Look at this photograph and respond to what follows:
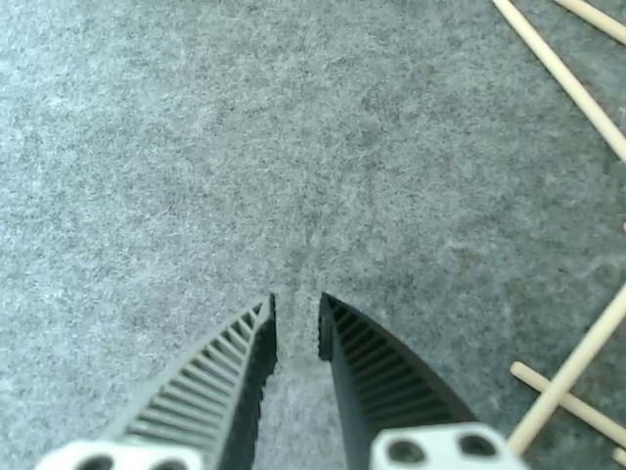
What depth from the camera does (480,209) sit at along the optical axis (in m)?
0.184

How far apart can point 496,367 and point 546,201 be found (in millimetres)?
70

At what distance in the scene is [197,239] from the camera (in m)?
0.197

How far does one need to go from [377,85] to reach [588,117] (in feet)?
0.298

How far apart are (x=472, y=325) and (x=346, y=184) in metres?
0.077

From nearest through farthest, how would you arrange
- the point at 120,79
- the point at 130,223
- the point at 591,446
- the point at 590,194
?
the point at 591,446 → the point at 590,194 → the point at 130,223 → the point at 120,79

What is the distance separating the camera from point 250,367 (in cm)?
10.0

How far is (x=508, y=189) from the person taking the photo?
0.606 ft

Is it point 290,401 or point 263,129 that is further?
point 263,129

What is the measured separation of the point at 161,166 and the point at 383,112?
106 millimetres

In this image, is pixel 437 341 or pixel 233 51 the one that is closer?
pixel 437 341

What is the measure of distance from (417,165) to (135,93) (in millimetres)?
143

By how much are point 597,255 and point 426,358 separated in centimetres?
7.8

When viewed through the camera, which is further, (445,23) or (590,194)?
(445,23)

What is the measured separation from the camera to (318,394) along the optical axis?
17.3 cm

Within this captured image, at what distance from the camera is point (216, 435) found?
80 mm

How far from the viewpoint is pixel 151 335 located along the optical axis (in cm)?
18.9

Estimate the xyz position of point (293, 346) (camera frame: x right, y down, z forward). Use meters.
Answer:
(-0.007, 0.045, 0.180)

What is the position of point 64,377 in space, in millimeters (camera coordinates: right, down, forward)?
(-106, 60, 189)

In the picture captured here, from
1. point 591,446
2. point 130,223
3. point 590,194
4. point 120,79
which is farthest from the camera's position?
point 120,79

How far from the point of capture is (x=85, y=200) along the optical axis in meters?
0.210

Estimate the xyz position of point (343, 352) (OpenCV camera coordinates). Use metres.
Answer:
(0.008, 0.028, 0.107)

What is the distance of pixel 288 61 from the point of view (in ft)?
0.704
